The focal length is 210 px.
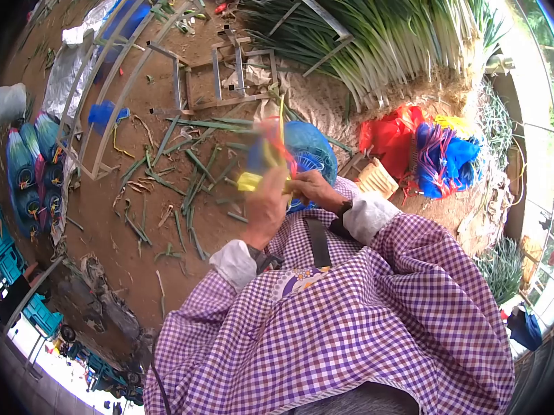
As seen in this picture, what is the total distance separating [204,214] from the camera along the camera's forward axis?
1.438 m

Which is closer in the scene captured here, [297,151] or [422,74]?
[297,151]

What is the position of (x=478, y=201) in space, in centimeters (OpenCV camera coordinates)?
(213.3, -4.1, 149.8)

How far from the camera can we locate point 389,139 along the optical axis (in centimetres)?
116.8

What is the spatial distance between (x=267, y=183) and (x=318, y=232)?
0.470 ft

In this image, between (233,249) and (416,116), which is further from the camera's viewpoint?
(416,116)

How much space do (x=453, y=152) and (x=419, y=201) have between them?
23.97 inches

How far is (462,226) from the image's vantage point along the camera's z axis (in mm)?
1638

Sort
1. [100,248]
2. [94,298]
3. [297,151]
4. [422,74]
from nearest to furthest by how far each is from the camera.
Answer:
1. [297,151]
2. [422,74]
3. [94,298]
4. [100,248]

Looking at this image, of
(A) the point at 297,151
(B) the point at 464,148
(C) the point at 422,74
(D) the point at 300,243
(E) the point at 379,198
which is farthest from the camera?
(B) the point at 464,148

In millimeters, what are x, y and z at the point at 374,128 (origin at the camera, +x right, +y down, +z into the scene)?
(611, -497, 1175)

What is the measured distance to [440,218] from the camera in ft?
5.188

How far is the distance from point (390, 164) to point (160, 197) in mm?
1667

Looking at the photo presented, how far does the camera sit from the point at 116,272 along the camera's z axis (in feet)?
5.706

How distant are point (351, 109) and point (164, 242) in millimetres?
1668

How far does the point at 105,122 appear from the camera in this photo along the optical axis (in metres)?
0.955

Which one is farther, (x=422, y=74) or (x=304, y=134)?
(x=422, y=74)

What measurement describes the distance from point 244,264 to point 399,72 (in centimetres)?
110.1

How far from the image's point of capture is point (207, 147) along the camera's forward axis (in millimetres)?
1259

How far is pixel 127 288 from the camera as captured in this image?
1.844m

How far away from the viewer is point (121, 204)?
1402mm

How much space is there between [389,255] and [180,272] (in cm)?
172.2

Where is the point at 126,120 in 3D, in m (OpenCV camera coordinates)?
(-1.075, -0.607, 1.139)
